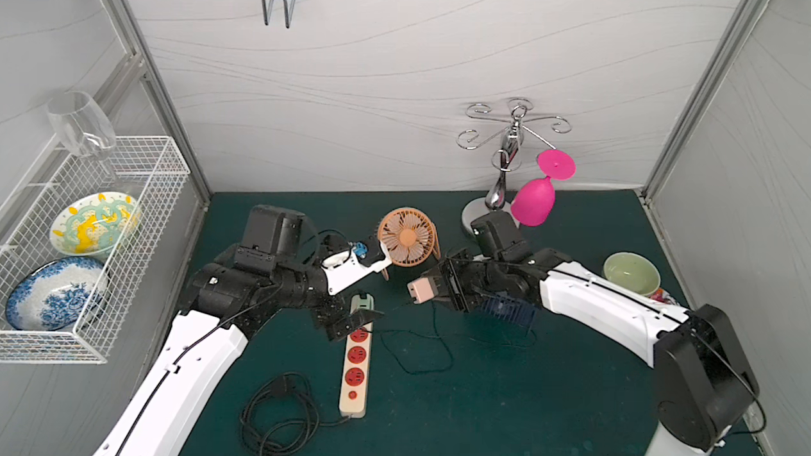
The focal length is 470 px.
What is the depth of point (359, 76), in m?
1.00
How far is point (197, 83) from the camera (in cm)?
101.0
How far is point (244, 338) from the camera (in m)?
0.50
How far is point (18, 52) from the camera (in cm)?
68.3
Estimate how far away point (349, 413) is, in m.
0.85
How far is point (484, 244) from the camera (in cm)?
72.8
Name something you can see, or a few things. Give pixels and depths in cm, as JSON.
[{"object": "pink plastic wine glass", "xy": [533, 202], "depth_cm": 99.9}, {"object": "yellow green patterned bowl", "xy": [97, 225], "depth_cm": 72.5}, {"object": "clear glass cup", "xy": [73, 113], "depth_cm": 64.7}, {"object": "black power strip cord", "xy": [295, 419], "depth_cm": 84.0}, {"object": "white wire basket", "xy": [60, 271], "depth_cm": 64.1}, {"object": "blue white patterned bowl", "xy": [58, 294], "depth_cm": 64.5}]
